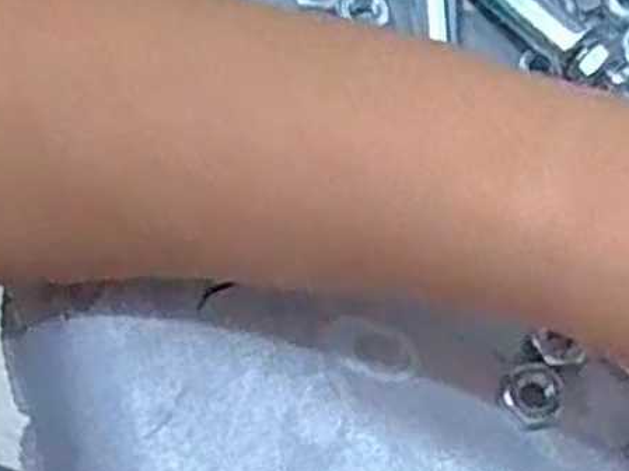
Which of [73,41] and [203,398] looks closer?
[73,41]

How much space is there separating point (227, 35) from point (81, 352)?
8.9 centimetres

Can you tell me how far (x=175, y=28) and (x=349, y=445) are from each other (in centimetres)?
9.7

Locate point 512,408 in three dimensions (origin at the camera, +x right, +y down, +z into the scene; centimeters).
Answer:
(4.4, 3.9, 22.4)

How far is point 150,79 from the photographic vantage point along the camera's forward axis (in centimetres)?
19.3

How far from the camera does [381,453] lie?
22.4 cm

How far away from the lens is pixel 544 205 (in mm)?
146

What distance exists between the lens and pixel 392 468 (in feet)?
0.731

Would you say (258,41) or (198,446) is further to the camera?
(198,446)

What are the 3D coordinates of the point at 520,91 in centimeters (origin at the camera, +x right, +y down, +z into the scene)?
(3.2, -2.2, 15.7)

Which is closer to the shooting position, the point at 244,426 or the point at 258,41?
the point at 258,41

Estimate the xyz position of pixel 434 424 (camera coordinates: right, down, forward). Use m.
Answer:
(0.027, 0.042, 0.226)

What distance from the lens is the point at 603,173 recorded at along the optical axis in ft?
0.476

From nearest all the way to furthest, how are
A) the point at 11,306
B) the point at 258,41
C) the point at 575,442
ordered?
the point at 258,41
the point at 575,442
the point at 11,306

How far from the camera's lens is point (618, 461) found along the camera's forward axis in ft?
0.727

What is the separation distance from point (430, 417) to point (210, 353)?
5.1 centimetres

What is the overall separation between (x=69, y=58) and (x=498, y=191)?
0.093 metres

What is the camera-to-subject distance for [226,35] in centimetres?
18.8

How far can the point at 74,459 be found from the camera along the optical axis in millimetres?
239

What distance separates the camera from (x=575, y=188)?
145 millimetres

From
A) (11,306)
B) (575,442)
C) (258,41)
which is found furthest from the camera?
(11,306)

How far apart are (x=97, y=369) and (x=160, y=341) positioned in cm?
1.5

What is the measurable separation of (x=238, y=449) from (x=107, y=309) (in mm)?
44
